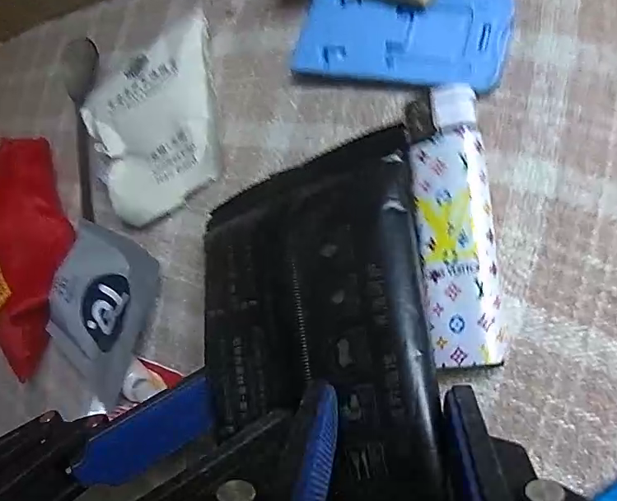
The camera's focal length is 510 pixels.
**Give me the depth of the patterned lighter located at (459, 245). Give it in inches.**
5.2 in

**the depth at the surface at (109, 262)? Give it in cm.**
22.4 cm

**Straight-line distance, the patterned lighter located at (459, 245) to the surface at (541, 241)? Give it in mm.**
22 mm

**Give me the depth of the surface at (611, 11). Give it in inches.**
4.6 in

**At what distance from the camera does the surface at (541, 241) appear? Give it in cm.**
12.4 cm

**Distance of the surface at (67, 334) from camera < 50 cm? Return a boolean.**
true

